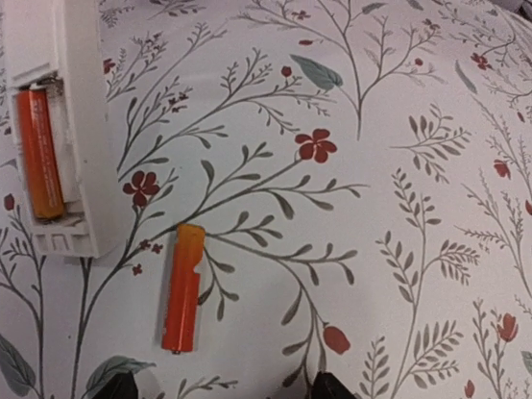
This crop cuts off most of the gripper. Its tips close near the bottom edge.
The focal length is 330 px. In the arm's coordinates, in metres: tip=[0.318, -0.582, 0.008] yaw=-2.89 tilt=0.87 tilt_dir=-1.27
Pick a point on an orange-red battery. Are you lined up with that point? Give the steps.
Orange-red battery: at (180, 324)
Spot straight below the gripper: (225, 391)
Offset right in the picture ≈ -0.014 m
Offset up in the picture ≈ 0.022 m
Picture right, in the arm's axes = (cos(yaw), sin(yaw)) = (cos(-2.89), sin(-2.89)) = (-0.969, -0.249)
Picture up, in the arm's axes = (-sin(yaw), cos(yaw)) = (0.249, -0.969)
Move = offset right × picture right + offset up × picture up = -0.014 × (-0.969, -0.249) + 0.022 × (0.249, -0.969) = (0.019, -0.018) m
Target = tip + move = (0.318, -0.582) + (0.019, -0.018) = (0.337, -0.600) m
Distance to move = √(0.019² + (-0.018)²) = 0.026 m
Lined up (within 0.02 m)? 0.026 ≥ 0.02, so no
